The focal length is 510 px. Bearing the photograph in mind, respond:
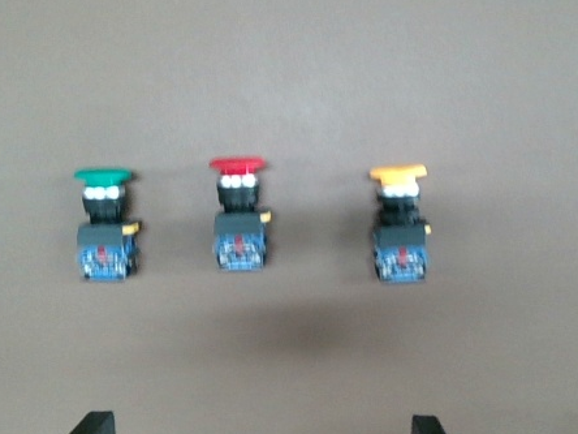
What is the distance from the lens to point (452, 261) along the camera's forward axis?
0.37 meters

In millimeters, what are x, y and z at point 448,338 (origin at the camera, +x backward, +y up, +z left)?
(-379, -93, -123)

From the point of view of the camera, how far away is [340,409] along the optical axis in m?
0.39

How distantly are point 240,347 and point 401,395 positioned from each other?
0.13m

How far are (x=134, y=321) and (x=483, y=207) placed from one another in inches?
10.94

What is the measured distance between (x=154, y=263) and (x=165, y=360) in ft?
0.25

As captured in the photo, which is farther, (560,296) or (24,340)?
(24,340)

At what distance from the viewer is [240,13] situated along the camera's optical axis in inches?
14.21

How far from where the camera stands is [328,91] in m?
0.36

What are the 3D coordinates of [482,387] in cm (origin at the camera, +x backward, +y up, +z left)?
(-38.2, -13.3, -15.1)

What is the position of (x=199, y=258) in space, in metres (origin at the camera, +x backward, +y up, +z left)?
(-0.382, -0.032, 0.067)

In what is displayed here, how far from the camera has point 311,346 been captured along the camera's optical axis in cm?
38.5

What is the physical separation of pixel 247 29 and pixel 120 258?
0.606ft

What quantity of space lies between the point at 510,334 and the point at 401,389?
9.4 centimetres

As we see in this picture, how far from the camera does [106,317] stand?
0.39 metres

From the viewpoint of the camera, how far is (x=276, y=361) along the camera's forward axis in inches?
15.25

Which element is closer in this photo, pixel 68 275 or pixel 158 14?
pixel 158 14

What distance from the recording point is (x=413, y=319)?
1.242 ft

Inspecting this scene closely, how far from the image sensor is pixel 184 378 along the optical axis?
392mm

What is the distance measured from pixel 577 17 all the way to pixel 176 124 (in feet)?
0.96

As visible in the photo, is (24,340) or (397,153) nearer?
(397,153)
